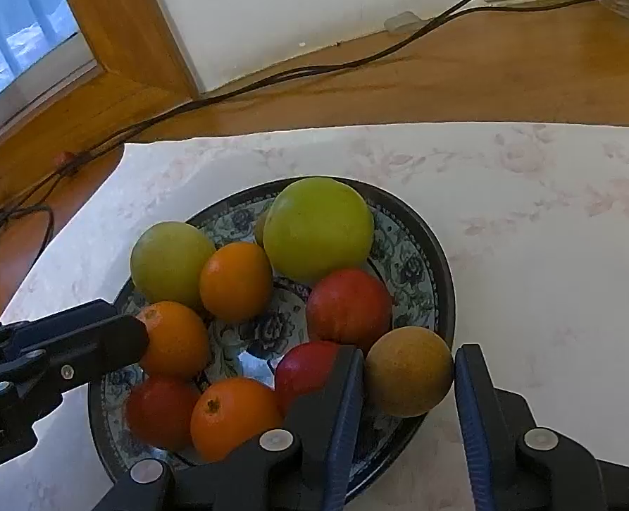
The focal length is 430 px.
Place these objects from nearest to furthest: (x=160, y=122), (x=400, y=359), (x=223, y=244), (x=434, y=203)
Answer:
(x=400, y=359)
(x=434, y=203)
(x=223, y=244)
(x=160, y=122)

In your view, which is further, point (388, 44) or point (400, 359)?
point (388, 44)

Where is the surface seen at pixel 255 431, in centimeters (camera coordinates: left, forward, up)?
(2.1, 13.0, -5.5)

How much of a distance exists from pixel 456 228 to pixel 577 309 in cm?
6.9

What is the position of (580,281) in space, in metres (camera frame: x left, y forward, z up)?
(-0.103, 0.148, -0.011)

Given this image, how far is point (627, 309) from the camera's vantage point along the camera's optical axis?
0.13 meters

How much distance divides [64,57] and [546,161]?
62.1 centimetres

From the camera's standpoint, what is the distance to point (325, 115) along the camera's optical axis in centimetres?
32.4

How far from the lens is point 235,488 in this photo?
6.7cm

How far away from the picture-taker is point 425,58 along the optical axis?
13.36 inches

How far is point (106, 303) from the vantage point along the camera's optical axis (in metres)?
0.18

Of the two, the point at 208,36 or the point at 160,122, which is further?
the point at 160,122

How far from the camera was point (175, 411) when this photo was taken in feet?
0.48

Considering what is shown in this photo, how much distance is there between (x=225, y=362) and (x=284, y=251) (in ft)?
0.18

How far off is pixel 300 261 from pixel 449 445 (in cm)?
8.7

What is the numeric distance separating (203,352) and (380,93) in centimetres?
24.0

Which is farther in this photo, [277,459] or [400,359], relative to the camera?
[400,359]

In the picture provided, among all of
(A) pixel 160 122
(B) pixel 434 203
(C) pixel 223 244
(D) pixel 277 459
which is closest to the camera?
(D) pixel 277 459

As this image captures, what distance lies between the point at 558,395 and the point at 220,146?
0.30 meters

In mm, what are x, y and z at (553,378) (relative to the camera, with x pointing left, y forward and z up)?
(-80, 129, -44)

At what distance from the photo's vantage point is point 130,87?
44.2 cm

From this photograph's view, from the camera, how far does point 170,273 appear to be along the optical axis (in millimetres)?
185

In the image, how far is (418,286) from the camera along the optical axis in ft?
0.54
